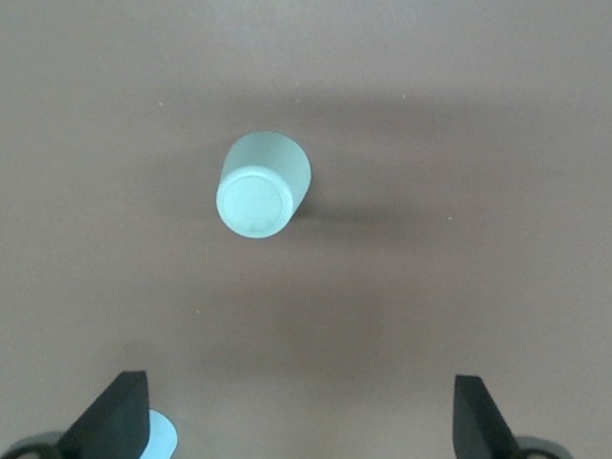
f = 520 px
Prompt: Vertical offset of the blue cup @ (266, 172) w.r.t. gripper axis, tool frame.
A. 2in down
B. 2in up
Response: B.

Prompt: Before grasping the blue cup @ (266, 172), does the gripper need to go left?
A. Yes
B. No
Response: A.

Prompt: How much more forward travel do the fingers need to be level with the blue cup @ (266, 172)?
A. 4in
B. 9in
Response: B.

